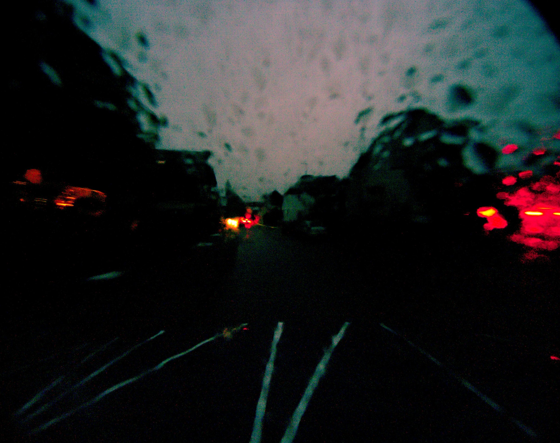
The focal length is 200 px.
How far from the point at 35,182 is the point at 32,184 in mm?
150

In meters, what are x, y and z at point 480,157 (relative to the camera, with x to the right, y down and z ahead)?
(9.20, -3.06, 9.08)

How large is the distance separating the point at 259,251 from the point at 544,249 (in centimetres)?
1119

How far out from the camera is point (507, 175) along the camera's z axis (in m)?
30.9

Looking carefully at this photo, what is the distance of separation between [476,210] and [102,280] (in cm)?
1476

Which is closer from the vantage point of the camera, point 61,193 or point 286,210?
point 61,193

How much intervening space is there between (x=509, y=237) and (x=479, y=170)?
11.6ft

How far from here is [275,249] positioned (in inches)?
438

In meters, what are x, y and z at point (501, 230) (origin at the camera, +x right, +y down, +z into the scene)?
(10.38, 0.29, 9.28)

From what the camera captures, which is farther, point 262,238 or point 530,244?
point 262,238

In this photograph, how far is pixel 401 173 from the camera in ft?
46.4

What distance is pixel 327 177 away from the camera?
111 feet

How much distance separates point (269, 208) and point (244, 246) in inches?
1936

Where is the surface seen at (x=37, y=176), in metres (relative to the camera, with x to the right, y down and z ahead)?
(-8.96, -1.74, 7.25)

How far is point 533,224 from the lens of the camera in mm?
13871

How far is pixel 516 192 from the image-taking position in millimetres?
28769

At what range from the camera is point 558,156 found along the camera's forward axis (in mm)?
28190

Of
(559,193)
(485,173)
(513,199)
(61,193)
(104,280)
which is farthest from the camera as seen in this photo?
(513,199)

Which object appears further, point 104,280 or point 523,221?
point 523,221

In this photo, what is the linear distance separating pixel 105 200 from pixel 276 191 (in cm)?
5240

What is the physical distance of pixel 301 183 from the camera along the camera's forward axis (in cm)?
3374

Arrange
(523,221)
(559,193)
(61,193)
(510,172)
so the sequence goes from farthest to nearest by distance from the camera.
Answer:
1. (510,172)
2. (559,193)
3. (523,221)
4. (61,193)

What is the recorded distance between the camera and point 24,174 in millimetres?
6833
